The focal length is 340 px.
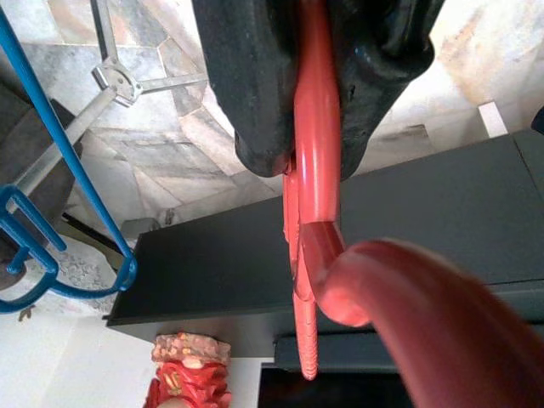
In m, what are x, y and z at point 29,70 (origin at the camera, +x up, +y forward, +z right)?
(0.088, 0.213, -0.155)

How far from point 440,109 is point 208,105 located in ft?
2.110

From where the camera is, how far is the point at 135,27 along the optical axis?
83.6cm

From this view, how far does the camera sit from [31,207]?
232 mm

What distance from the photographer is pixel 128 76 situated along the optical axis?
56.5cm

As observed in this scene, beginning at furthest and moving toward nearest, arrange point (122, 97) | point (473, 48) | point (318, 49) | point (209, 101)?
1. point (209, 101)
2. point (473, 48)
3. point (122, 97)
4. point (318, 49)

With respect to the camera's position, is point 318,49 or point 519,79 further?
point 519,79

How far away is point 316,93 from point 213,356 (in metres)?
1.038

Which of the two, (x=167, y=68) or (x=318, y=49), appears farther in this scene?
(x=167, y=68)

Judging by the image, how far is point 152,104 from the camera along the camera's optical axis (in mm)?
1023

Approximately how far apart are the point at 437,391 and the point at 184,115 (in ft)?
3.552

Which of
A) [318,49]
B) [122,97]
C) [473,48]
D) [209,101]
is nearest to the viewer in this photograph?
[318,49]

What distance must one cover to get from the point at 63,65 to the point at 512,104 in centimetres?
120.7

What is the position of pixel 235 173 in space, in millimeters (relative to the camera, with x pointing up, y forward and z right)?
(130, 1218, -137)

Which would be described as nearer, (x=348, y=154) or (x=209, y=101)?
(x=348, y=154)

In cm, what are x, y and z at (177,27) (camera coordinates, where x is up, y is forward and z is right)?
(44.6, 82.0, -23.5)

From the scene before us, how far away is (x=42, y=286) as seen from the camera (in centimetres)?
25.5

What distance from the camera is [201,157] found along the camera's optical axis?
117.8cm

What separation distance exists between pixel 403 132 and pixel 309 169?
39.06 inches

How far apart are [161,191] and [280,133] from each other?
1388 millimetres

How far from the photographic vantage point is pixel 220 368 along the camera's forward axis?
0.996 m

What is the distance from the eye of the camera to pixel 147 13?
0.806m

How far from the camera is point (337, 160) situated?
0.202ft
